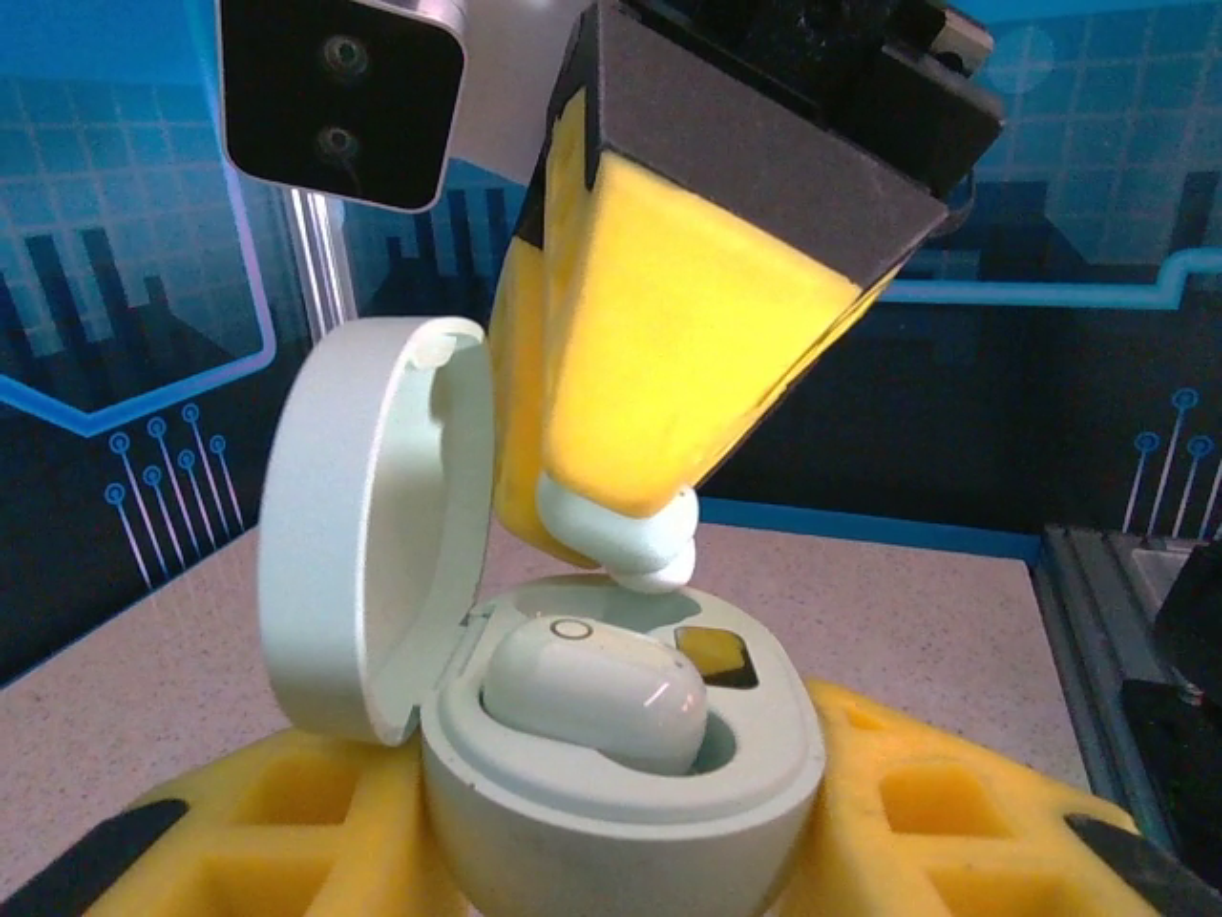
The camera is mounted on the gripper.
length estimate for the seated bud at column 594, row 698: 0.8 inches.
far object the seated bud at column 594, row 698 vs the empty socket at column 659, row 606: The empty socket.
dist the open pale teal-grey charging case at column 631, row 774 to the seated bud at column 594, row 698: 0.3 inches.
